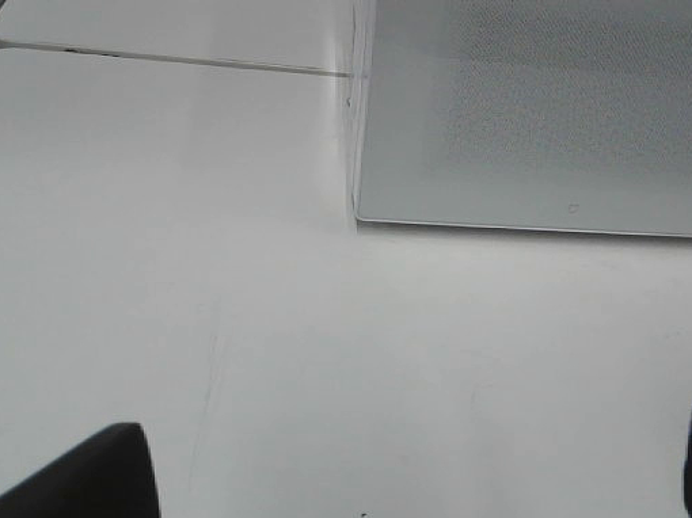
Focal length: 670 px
Tell me how to nudge the arm so it's aiming right at the microwave seen at <604, 109>. [inches] Answer: Jog 4.4 inches right and 1.4 inches up.
How much further along its pointing direction must the tool tip go to reach the level of the microwave seen at <604, 109>? [inches] Answer: About 12.2 inches along the axis.
